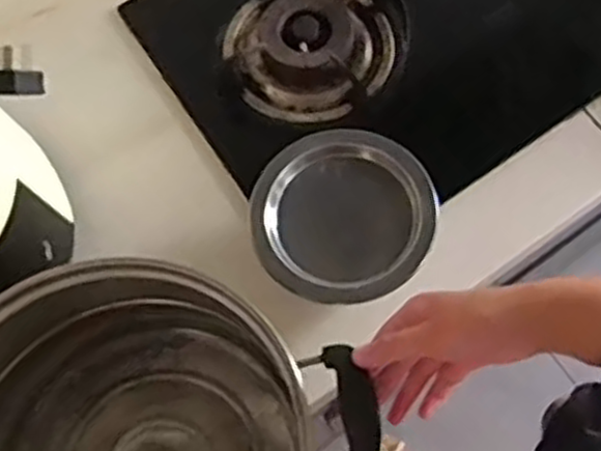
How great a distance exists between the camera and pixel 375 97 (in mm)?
767

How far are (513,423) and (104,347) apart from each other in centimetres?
80.5

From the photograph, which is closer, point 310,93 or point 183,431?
point 183,431

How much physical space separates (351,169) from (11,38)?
1.326ft

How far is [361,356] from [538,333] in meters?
0.122

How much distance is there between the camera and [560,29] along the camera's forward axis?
810 mm

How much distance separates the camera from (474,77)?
2.788 ft

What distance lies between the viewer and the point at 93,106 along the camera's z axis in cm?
83.6

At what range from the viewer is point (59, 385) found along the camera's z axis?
0.717 m

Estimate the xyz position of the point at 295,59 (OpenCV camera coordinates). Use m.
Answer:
(-0.005, -0.174, 0.801)

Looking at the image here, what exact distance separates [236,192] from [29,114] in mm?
231

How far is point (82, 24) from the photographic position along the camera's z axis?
86.1cm

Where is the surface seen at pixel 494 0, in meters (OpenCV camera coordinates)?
(0.217, -0.253, 0.824)

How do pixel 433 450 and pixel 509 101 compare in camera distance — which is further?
pixel 433 450

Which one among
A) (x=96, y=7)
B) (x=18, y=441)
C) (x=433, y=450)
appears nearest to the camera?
(x=18, y=441)

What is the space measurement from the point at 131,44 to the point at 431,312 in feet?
1.675

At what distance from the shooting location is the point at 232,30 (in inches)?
33.22

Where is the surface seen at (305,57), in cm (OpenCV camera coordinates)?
(0.5, -17.6, 79.9)

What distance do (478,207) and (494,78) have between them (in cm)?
15.8

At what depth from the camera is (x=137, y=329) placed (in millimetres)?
731

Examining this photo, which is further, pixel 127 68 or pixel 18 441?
pixel 127 68

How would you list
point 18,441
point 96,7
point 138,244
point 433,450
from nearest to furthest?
point 18,441
point 138,244
point 96,7
point 433,450

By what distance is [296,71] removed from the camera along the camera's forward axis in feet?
2.629
